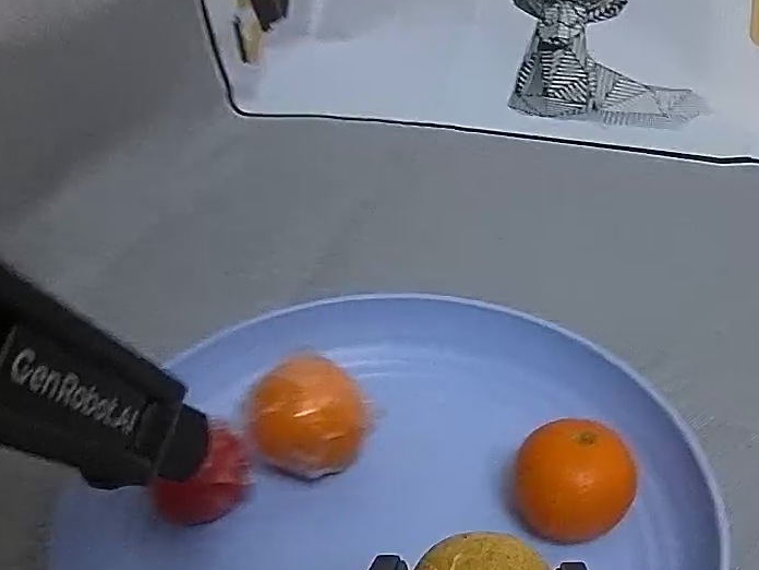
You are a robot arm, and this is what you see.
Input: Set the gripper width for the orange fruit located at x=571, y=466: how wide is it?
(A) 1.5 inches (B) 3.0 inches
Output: A
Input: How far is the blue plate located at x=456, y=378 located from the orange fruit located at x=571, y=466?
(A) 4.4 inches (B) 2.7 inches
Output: B
